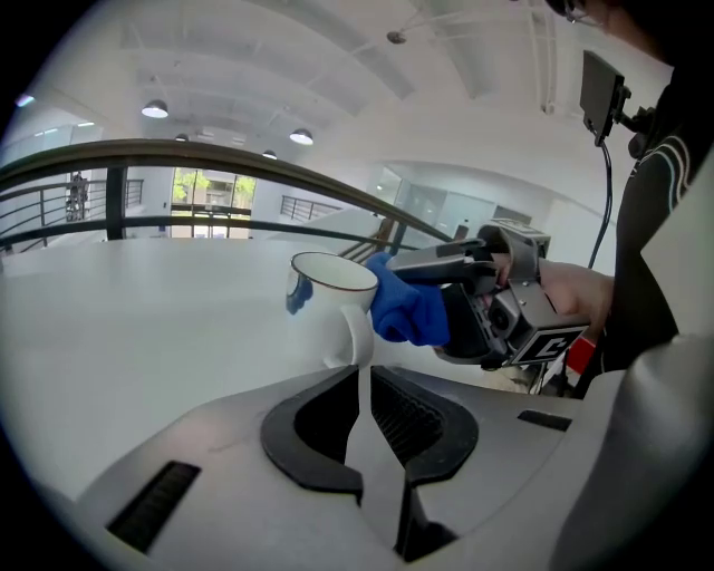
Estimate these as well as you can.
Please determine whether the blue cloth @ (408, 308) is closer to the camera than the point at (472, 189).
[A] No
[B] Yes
[B] Yes
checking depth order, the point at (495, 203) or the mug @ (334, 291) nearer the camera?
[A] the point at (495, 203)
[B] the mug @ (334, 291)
[B] the mug @ (334, 291)
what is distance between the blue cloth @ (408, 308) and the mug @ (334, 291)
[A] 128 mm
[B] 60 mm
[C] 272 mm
[B] 60 mm
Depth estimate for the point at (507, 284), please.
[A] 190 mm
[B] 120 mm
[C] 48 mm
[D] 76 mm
[B] 120 mm
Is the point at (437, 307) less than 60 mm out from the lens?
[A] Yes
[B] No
[B] No
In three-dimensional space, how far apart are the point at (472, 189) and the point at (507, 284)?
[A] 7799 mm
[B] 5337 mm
[B] 5337 mm
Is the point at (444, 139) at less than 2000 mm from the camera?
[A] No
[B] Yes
[A] No
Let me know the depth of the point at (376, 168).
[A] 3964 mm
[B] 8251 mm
[A] 3964 mm
